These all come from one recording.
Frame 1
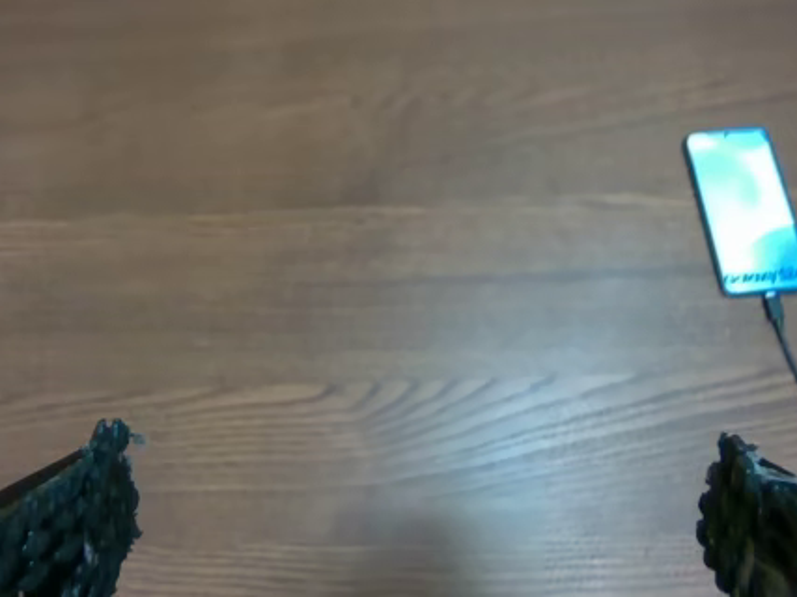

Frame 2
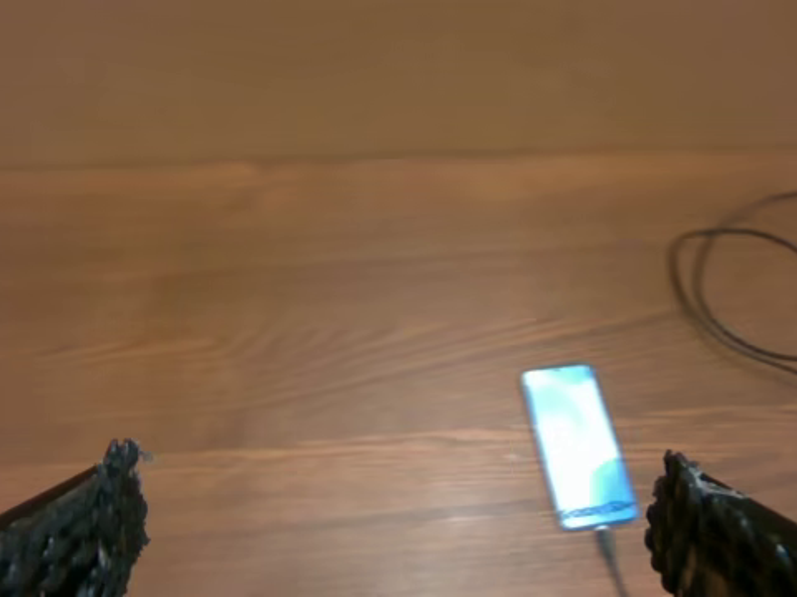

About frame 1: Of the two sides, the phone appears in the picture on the right.
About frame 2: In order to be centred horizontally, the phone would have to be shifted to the left.
